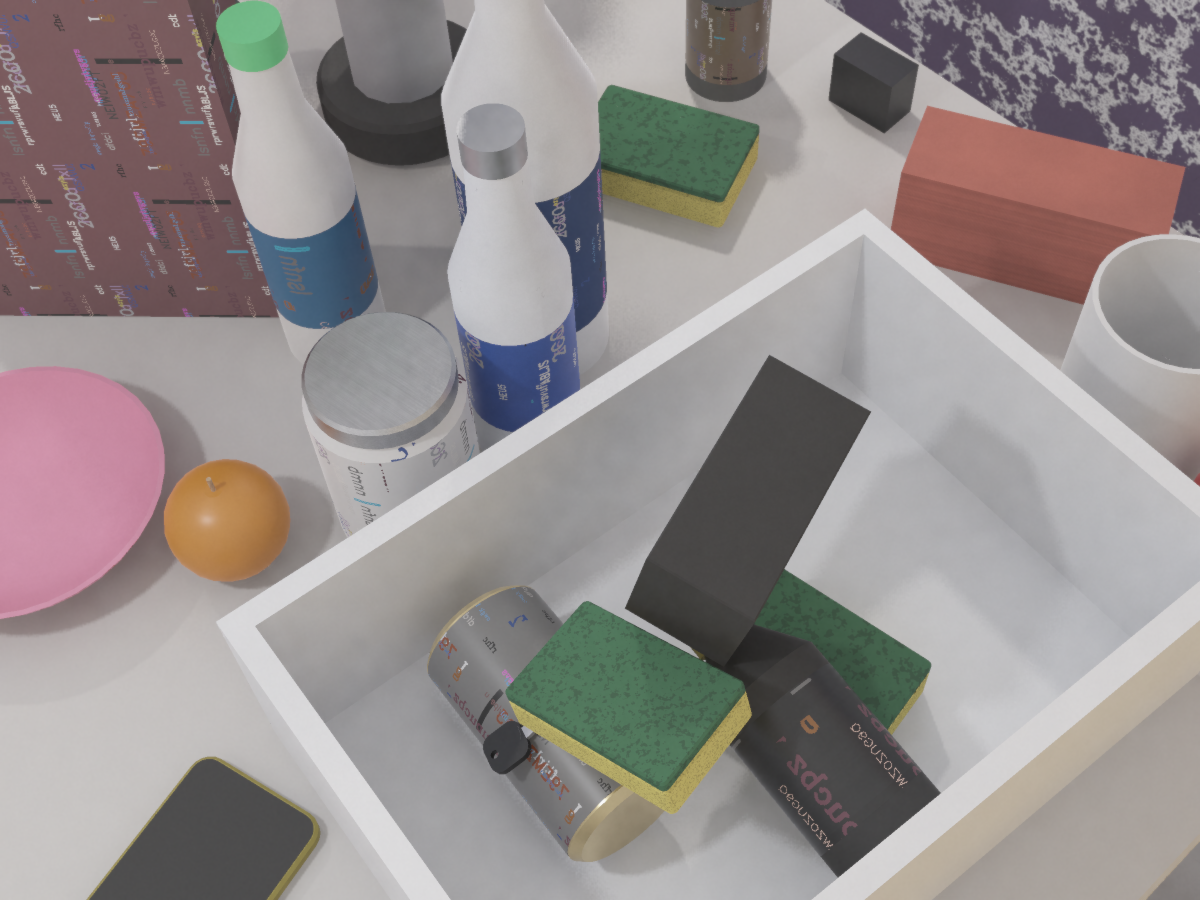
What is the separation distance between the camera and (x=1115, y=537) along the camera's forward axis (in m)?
0.720

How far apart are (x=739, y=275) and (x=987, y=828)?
378 mm

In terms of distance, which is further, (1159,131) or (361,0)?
(1159,131)

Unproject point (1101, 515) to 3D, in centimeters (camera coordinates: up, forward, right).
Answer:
(-3.1, 72.0, 24.1)

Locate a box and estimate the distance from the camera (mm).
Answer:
(746,511), 631 mm

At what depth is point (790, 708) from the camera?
0.652 m

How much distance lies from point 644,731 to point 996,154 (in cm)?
42.6

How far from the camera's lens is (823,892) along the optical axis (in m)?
0.573

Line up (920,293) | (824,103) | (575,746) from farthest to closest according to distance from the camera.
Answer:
1. (824,103)
2. (920,293)
3. (575,746)

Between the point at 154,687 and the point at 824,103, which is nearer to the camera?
the point at 154,687

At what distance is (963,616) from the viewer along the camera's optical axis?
30.16 inches

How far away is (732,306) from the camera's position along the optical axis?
0.735 metres

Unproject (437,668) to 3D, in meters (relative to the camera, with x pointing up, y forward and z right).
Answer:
(-0.103, 0.709, -0.077)

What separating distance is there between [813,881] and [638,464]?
22.2cm

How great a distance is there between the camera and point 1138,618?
741 mm

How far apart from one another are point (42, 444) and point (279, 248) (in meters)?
0.188

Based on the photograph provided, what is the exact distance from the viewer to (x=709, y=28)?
938 mm

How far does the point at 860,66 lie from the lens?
0.942 metres

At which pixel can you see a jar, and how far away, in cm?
(385, 412), 70.1 cm
